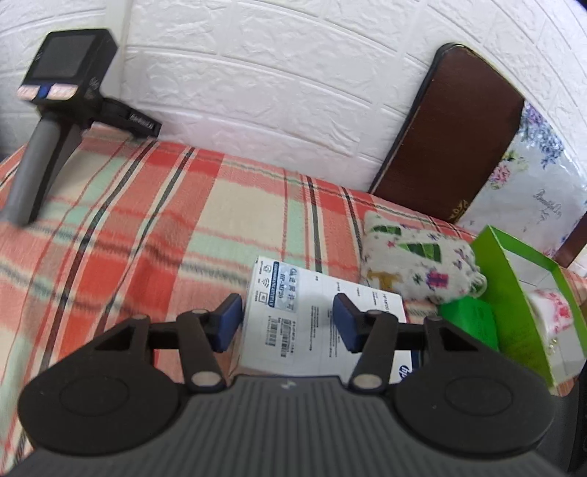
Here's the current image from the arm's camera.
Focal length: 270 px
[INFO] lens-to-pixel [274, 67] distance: 26.0 cm.
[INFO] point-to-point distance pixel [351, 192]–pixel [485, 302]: 21.3 cm.
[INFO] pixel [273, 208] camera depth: 26.2 cm.
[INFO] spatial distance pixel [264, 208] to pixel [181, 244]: 9.2 cm.
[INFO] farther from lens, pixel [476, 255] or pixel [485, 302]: Pixel [476, 255].
